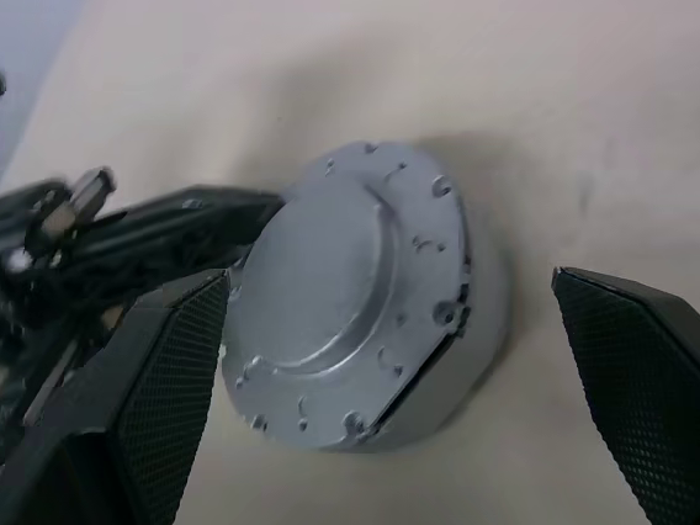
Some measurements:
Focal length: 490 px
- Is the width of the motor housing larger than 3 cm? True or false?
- true
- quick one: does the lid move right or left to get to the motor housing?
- right
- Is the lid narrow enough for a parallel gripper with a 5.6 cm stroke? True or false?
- false
